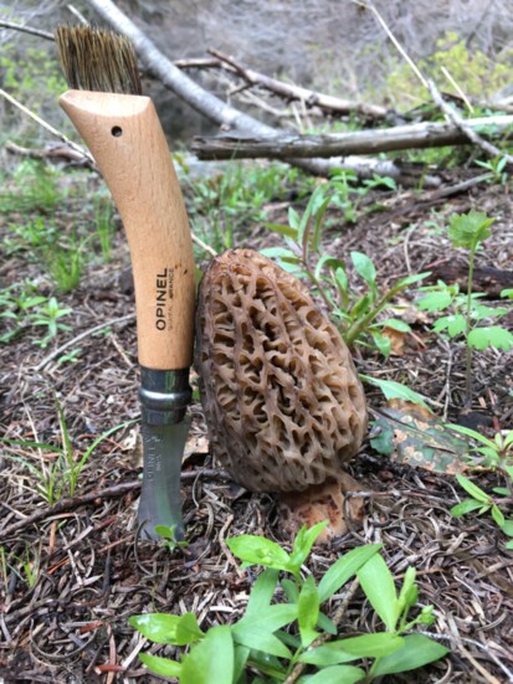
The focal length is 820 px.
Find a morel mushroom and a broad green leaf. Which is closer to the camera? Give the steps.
Morel mushroom: pixel (275, 379), depth ≈ 32.1 cm
Broad green leaf: pixel (353, 649), depth ≈ 25.8 cm
Comparison: 25.8 < 32.1
Closer to the camera: broad green leaf
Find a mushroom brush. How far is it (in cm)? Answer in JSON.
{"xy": [149, 246], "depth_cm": 30.7}
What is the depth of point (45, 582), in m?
0.331
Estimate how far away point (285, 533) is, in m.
0.339
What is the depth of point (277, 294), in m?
0.323
